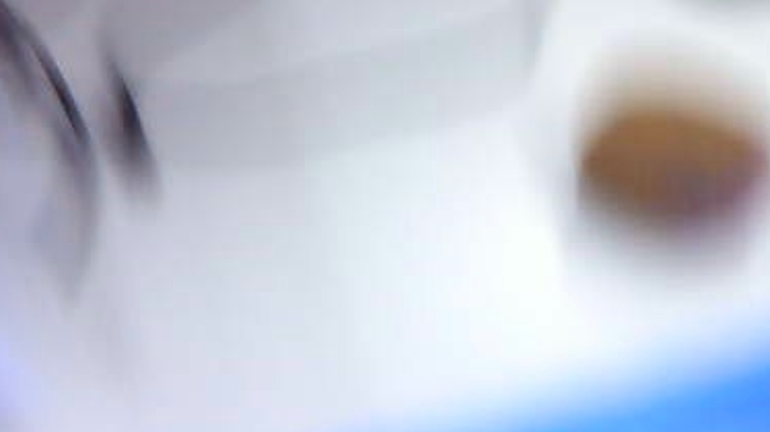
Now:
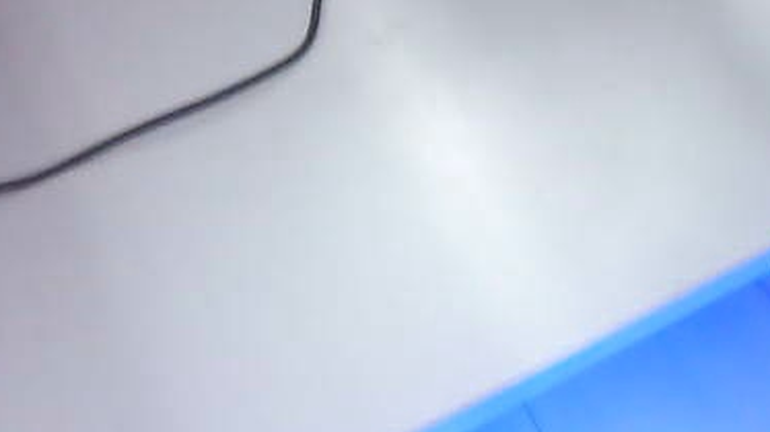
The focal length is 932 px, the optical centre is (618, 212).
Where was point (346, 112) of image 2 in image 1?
[544, 72]
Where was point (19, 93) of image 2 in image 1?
[256, 15]
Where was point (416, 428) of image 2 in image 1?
[582, 373]
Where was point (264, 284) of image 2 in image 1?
[454, 216]
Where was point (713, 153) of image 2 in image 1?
out of view
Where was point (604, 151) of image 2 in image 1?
out of view
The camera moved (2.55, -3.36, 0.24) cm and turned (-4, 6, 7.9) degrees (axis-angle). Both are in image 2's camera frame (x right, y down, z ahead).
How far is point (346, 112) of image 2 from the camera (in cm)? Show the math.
In image 1: (544, 72)
Lens distortion: small
With the camera's turn undone = (544, 72) rotated by (4, -6, -7.9) degrees = (420, 21)
Shift in y = 21 - 112 = -91 px
Pixels from centre = 21 - 212 = -191 px
Depth = (focal length * move down - pixels from centre * move ahead) / shift = (932 * (-3.36) - (-191) * 0.24) / (-91) = (-3131.52 - (-45.84)) / (-91) = -3085.68 / (-91) = 33.9 cm
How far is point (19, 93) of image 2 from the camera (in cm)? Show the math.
In image 1: (256, 15)
Lens distortion: small
With the camera's turn undone = (256, 15) rotated by (4, -6, -7.9) degrees = (101, -3)
Shift in y = -3 - 93 = -96 px
Pixels from centre = -3 - 212 = -215 px
Depth = (focal length * move down - pixels from centre * move ahead) / shift = (932 * (-3.36) - (-215) * 0.24) / (-96) = (-3131.52 - (-51.6)) / (-96) = -3079.92 / (-96) = 32.1 cm
